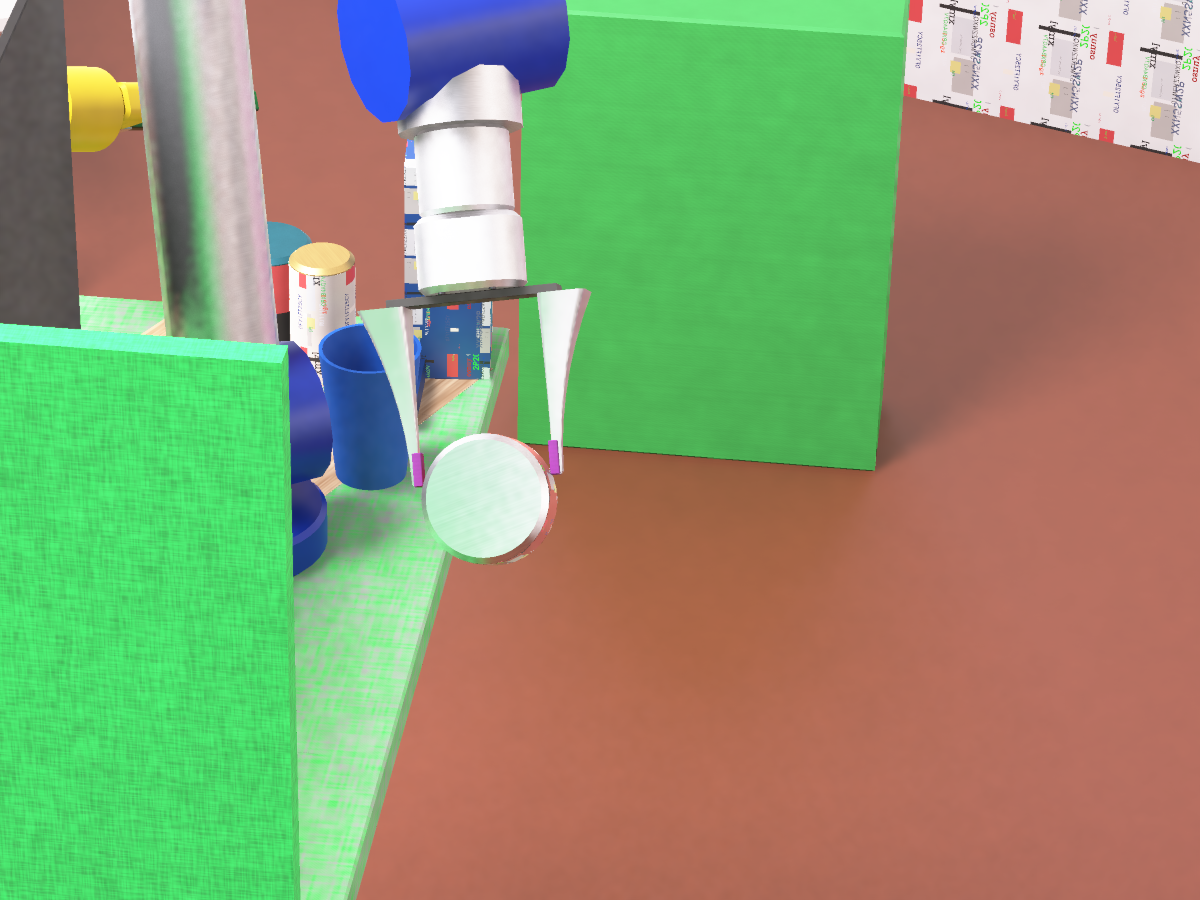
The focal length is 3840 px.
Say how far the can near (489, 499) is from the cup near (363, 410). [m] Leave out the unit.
0.51
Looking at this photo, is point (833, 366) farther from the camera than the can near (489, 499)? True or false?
True.
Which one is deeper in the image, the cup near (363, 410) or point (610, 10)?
point (610, 10)
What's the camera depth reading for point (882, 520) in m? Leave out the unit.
4.77
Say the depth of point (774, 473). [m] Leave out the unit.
4.86
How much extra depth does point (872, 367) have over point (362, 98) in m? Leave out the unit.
2.25
